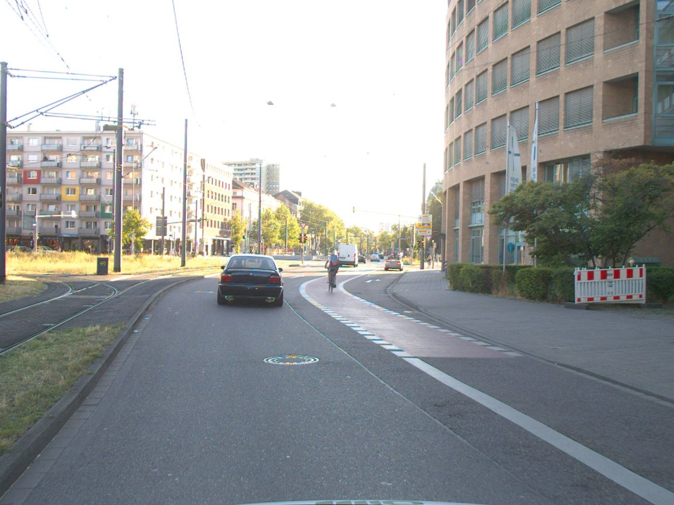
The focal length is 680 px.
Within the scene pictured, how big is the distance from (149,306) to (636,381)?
1129cm

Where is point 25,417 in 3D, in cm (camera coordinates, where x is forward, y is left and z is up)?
(562, 258, -130)

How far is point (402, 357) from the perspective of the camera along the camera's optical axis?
9799 millimetres

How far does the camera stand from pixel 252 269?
1798 cm

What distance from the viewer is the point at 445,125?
60.3 meters

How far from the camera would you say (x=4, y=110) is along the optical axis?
22.8 m

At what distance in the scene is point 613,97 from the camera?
36.3 m

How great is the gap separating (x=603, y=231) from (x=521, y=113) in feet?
74.5

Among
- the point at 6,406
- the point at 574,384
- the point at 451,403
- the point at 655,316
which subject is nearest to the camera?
the point at 6,406

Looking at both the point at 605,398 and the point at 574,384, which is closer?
the point at 605,398

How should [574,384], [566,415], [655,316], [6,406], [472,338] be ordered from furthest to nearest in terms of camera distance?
[655,316] → [472,338] → [574,384] → [566,415] → [6,406]

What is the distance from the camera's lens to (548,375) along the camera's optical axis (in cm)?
860

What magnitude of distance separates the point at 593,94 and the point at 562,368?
3090 cm

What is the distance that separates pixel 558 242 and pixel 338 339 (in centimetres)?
1359

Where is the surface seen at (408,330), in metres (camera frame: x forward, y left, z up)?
(13.40, -1.40, -1.47)

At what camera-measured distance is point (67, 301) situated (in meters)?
17.8

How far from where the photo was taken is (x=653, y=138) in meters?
35.8

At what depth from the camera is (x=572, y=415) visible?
6361 millimetres

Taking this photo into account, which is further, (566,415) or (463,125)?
(463,125)

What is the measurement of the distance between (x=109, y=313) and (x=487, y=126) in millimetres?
37170

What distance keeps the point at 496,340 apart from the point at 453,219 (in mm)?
45598

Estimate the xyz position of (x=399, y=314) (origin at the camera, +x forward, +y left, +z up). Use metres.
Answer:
(17.27, -1.60, -1.51)
